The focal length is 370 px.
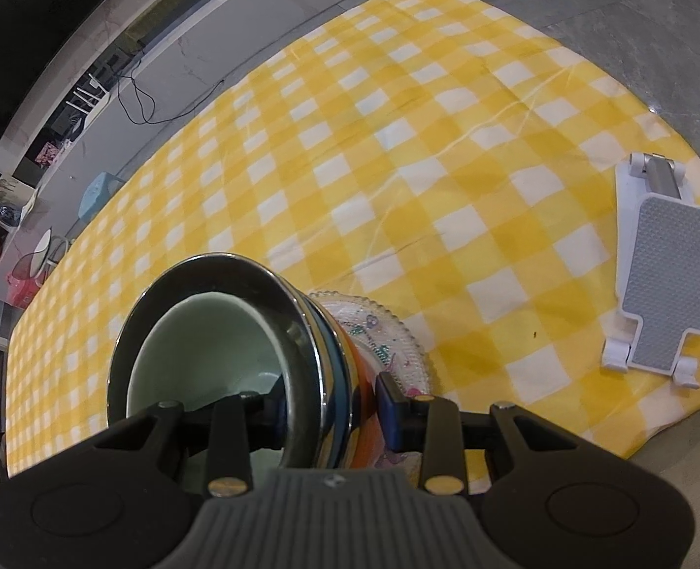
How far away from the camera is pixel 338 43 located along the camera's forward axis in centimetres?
39.9

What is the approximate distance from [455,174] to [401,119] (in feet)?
0.275

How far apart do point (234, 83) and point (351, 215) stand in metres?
1.413

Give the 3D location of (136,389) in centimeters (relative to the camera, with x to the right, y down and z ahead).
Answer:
(-9.4, 4.6, 13.9)

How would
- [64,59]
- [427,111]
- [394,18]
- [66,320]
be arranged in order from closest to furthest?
[427,111], [394,18], [66,320], [64,59]

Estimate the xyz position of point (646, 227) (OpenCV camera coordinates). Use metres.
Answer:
(0.149, -0.029, 0.140)

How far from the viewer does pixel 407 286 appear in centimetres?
24.4

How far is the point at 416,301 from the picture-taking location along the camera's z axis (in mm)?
237

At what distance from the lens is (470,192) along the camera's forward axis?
0.814ft

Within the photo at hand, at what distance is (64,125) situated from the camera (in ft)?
4.560

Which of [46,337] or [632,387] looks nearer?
[632,387]

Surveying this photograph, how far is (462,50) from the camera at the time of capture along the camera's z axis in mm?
306

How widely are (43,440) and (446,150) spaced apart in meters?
0.687

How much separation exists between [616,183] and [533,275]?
0.311 feet

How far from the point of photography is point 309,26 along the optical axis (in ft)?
4.214

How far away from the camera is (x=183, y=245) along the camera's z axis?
371mm

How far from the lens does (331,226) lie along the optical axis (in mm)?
291

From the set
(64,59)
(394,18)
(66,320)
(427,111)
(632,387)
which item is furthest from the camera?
(64,59)

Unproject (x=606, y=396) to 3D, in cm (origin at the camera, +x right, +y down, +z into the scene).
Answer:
(14.4, 6.1, 16.4)

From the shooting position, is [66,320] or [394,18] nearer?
[394,18]

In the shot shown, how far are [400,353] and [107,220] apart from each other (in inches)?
21.08

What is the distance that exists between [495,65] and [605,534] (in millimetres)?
356

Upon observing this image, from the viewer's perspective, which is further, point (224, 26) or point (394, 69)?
point (224, 26)
